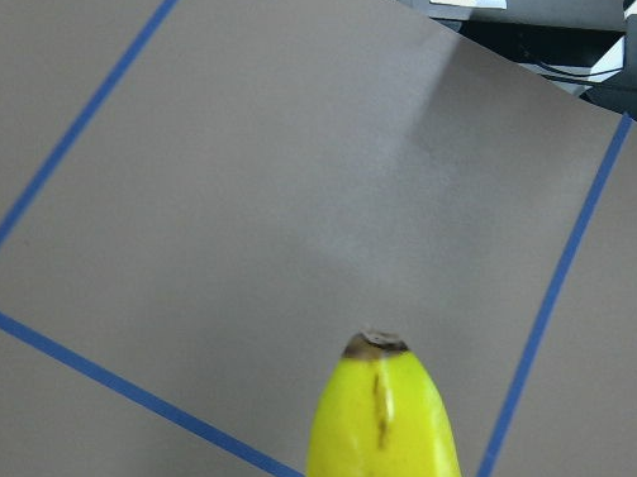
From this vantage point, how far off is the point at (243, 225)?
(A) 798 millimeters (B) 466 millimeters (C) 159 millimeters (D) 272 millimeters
B
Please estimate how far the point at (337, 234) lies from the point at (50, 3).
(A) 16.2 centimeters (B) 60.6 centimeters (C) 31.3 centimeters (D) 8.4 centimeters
C
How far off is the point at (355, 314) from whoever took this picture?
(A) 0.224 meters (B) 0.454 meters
B
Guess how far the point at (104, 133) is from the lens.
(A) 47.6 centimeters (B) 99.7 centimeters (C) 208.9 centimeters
A
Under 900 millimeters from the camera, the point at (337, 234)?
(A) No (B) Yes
B
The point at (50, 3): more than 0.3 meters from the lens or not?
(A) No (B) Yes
B
